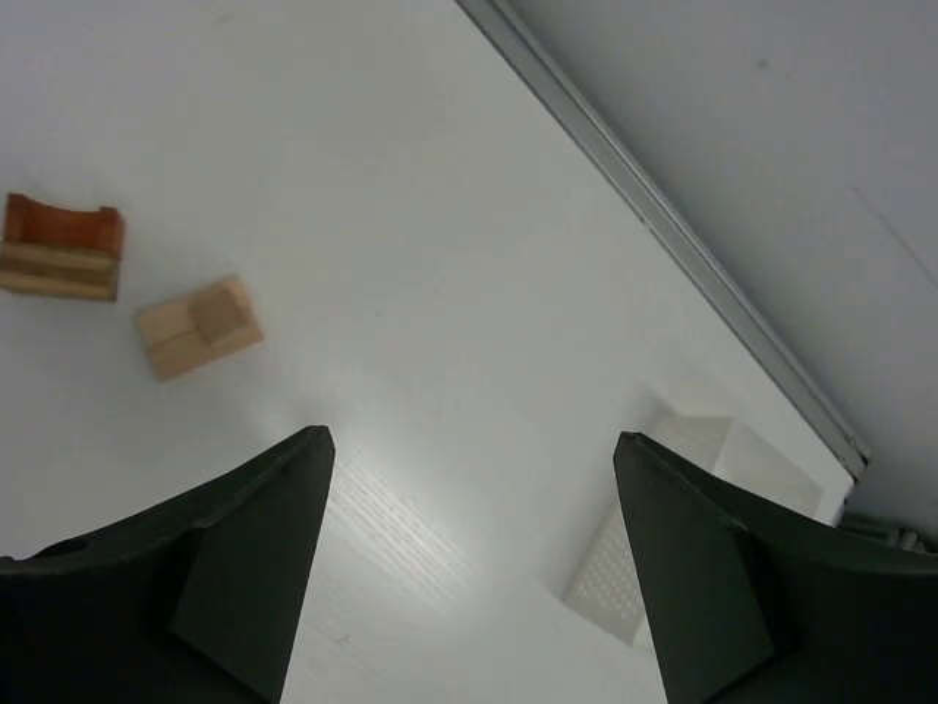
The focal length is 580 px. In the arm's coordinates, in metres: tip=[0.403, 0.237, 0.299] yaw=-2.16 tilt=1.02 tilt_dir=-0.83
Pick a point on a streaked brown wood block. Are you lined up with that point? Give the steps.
Streaked brown wood block: at (210, 323)
Going straight down, the gripper lands at: (322, 432)
Gap right in the image ≈ -0.081 m
Gap up in the image ≈ 0.074 m
Image right, in the arm's axes = (cos(yaw), sin(yaw)) = (cos(-2.16), sin(-2.16)) = (-0.556, -0.831)
Image up, in the arm's axes = (-sin(yaw), cos(yaw)) = (0.831, -0.556)
Move = gap right × image right + gap up × image up = -0.081 × (-0.556, -0.831) + 0.074 × (0.831, -0.556) = (0.107, 0.026) m
Goal = tip + move = (0.403, 0.237) + (0.107, 0.026) = (0.510, 0.263) m
Distance to move = √(0.107² + 0.026²) = 0.110 m
Lined up (within 0.02 m)? 0.110 ≥ 0.02, so no
